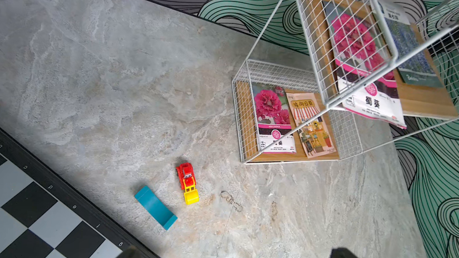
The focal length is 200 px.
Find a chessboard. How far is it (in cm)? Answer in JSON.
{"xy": [18, 226], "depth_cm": 24.9}
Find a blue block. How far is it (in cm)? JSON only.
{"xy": [155, 207], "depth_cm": 34.2}
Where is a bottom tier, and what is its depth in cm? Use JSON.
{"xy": [274, 119], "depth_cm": 50.7}
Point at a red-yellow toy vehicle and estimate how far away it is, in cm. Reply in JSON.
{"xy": [187, 183], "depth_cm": 36.6}
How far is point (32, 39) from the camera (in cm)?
34.8
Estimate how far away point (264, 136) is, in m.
0.480
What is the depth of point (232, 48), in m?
0.532
